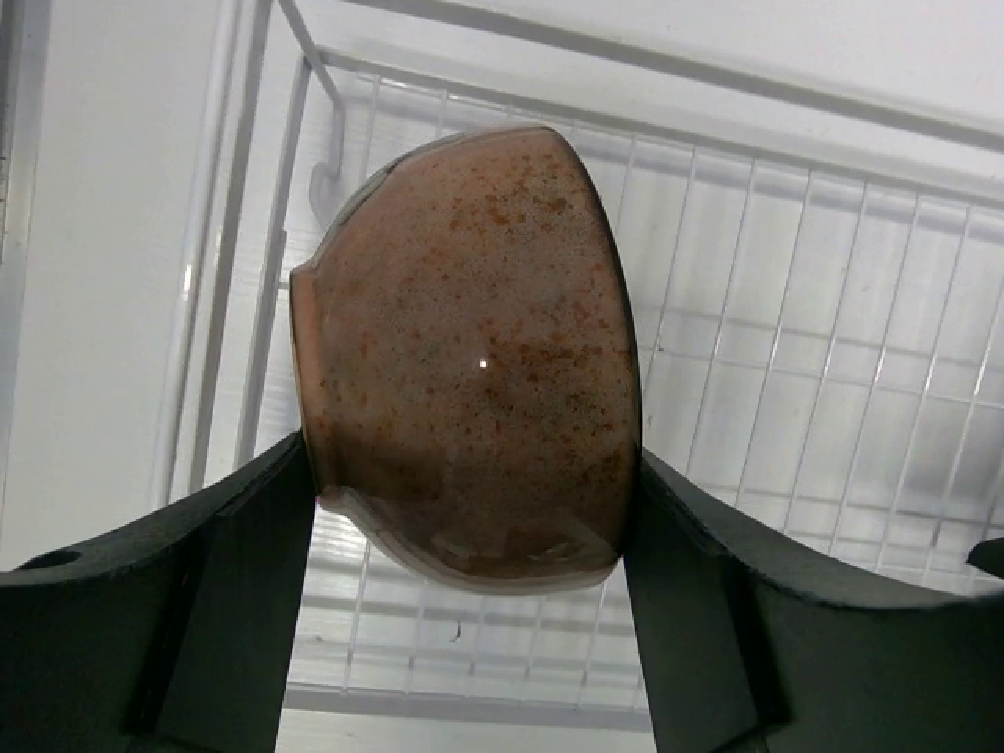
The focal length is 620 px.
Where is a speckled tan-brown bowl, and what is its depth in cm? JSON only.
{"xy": [465, 330], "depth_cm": 11.6}
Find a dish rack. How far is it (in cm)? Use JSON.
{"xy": [818, 278], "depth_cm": 31.4}
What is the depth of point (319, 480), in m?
0.131
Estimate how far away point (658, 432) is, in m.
0.315
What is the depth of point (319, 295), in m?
0.126
